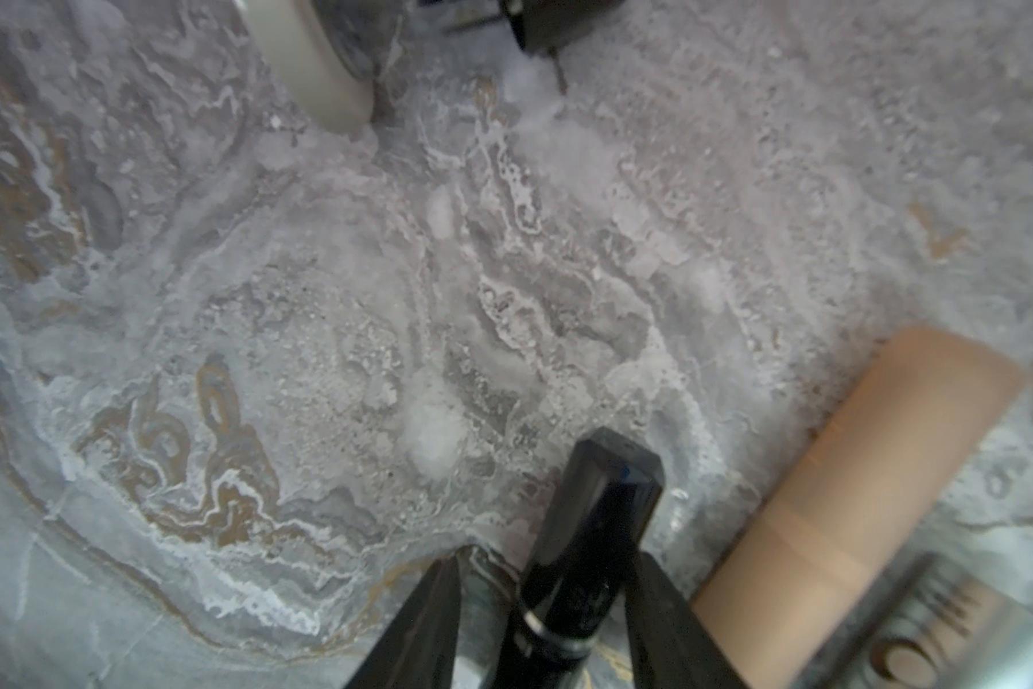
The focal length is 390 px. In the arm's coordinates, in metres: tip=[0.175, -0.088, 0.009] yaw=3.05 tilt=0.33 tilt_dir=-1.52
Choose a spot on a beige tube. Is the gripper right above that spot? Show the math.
Beige tube: at (939, 388)
Going straight down, the gripper lands at: (541, 570)
Offset right in the picture ≈ 0.072 m
Offset up in the picture ≈ 0.048 m
Picture right, in the arm's axes = (cos(yaw), sin(yaw)) = (cos(3.05), sin(3.05)) = (-0.996, 0.091)
Picture up, in the arm's axes = (-sin(yaw), cos(yaw)) = (-0.091, -0.996)
Move = offset right * picture right + offset up * picture up = 0.072 * (-0.996, 0.091) + 0.048 * (-0.091, -0.996) = (-0.076, -0.041) m
Target = tip + move = (0.175, -0.088) + (-0.076, -0.041) = (0.099, -0.129) m
Distance to move = sqrt((-0.076)^2 + (-0.041)^2) = 0.086 m
Lined up (within 0.02 m)? 0.086 >= 0.02, so no
